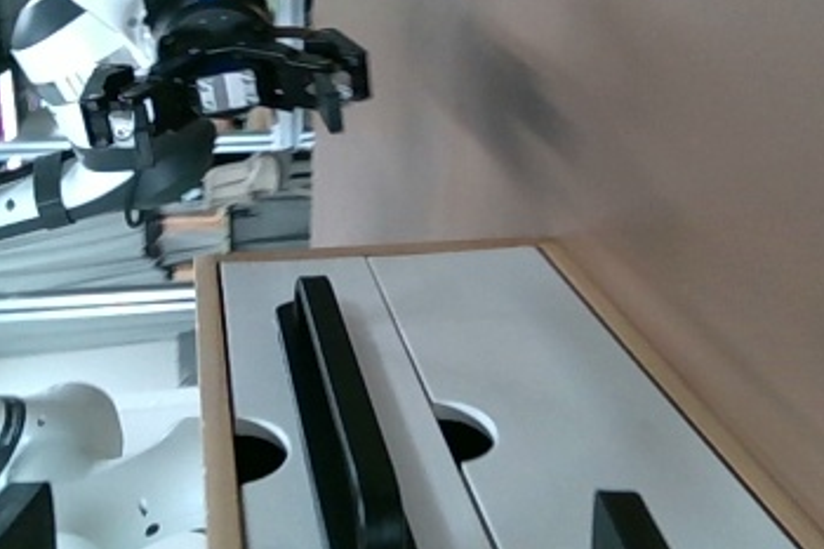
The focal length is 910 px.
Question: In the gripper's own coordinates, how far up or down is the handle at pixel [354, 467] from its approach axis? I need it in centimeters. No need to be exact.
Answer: Move 4 cm down.

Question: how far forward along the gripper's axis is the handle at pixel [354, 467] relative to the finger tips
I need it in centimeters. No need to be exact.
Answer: Around 11 cm forward.

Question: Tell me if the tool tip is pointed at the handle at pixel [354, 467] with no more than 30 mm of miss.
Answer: no

